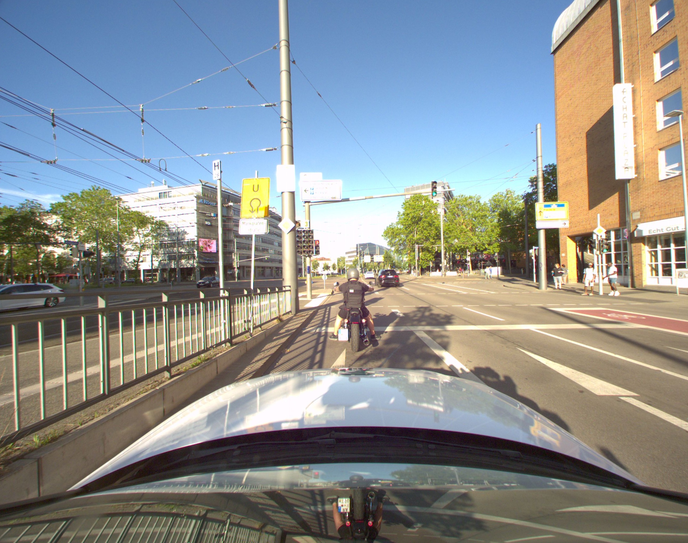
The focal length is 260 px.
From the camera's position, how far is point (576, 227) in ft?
65.7

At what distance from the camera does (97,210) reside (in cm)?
5090

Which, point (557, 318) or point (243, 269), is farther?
point (243, 269)

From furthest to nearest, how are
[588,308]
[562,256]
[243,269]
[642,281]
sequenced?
[243,269], [562,256], [642,281], [588,308]

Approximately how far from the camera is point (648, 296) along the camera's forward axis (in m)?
12.5

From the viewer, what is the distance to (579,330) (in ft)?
20.9

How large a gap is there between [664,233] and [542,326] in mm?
15131

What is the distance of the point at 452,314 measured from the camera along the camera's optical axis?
8.92 meters

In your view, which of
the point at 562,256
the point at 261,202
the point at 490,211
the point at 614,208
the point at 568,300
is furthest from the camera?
the point at 490,211

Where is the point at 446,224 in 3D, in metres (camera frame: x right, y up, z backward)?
(24.45, 11.31, -64.25)

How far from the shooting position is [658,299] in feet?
37.6

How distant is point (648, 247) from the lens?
1542 centimetres

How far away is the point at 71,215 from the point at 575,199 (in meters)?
75.9

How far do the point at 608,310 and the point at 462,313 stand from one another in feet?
17.5

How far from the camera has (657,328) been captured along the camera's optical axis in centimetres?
637

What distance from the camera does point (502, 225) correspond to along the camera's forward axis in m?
47.5

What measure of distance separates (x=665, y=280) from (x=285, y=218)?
2100cm

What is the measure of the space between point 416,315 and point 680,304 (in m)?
11.1

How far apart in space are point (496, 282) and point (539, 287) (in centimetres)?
868

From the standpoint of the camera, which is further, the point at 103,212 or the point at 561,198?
the point at 103,212

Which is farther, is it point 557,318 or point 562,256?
point 562,256

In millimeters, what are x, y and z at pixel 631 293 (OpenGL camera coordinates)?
(14938, -1202, -13592)

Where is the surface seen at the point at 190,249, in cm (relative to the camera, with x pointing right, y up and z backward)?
(-3999, 522, -6508)
